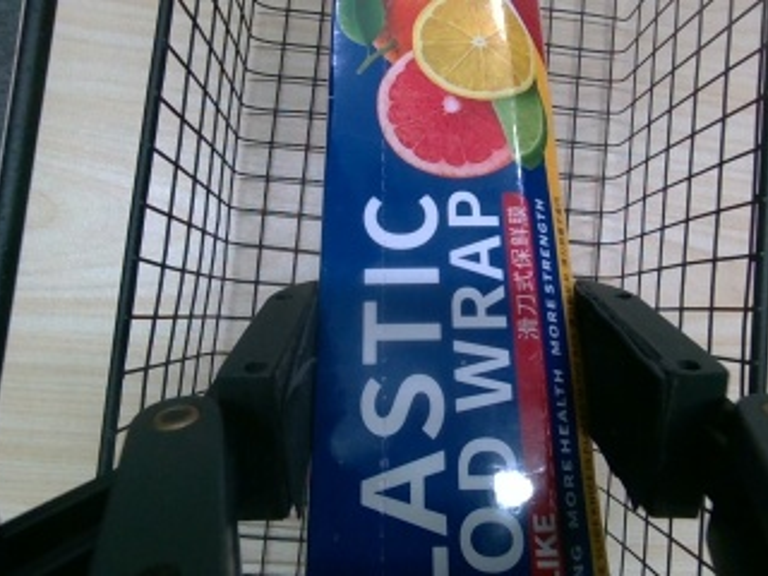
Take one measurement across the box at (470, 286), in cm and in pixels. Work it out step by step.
Real size ≈ 4.0 cm
Opposite edges: (322, 286), (569, 286)
Size in pixels = 569 − 322 = 247 px
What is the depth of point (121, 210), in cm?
19.4
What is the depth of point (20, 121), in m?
0.073
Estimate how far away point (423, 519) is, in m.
0.070
